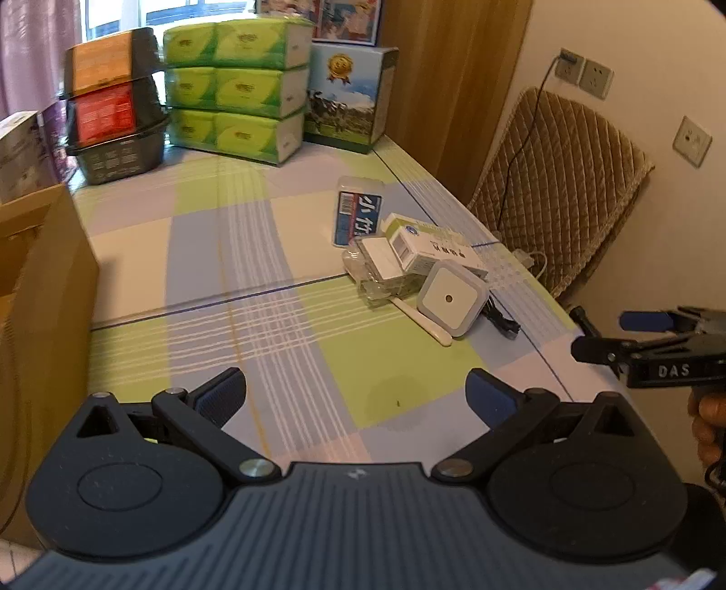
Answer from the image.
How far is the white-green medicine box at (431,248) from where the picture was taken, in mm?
Close to 359 millimeters.
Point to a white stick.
(422,320)
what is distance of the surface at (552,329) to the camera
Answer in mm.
The camera is 372 millimeters from the surface at (552,329).
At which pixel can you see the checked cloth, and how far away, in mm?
(254,254), 392 millimeters
